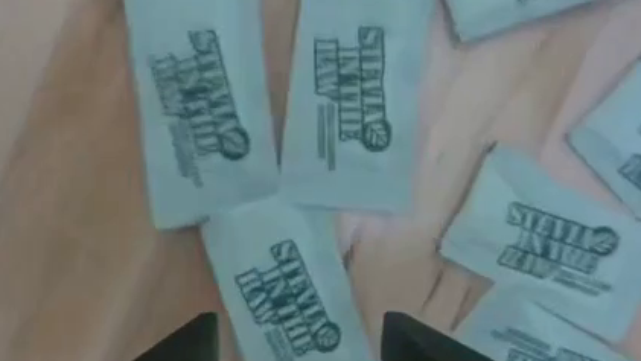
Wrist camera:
Which way would a fan aimed from the light green packet near (366, 12) at the pale green packet near (194, 23) push the air, right or left as seen by the camera?
Answer: left
After mirroring the image horizontally, which of the two has the larger x coordinate, the light green packet near (366, 12) or the pale green packet near (194, 23)?
Answer: the pale green packet
